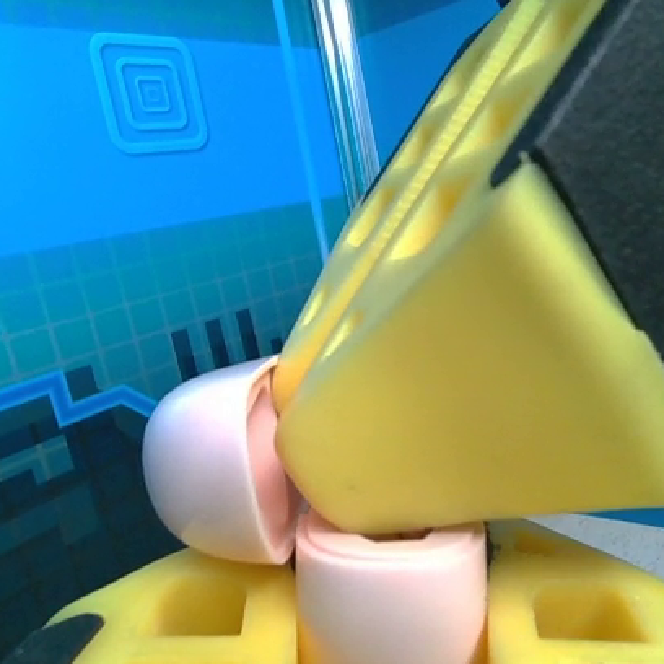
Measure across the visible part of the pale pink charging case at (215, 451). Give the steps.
Actual size ≈ 2.2 cm
Edge pixels: (202, 374), (235, 560)
Apparent size = √((235 − 202)² + (560 − 374)²) = 189 px
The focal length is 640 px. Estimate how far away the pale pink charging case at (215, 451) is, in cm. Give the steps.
Distance = focal length × actual size ÷ apparent size = 640 × 2.2 ÷ 189 = 7.4 cm
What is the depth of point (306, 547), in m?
0.068
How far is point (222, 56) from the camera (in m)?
0.707
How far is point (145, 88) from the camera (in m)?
0.635
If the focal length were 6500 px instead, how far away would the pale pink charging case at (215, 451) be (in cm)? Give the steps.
Distance = focal length × actual size ÷ apparent size = 6500 × 2.2 ÷ 189 = 75.7 cm
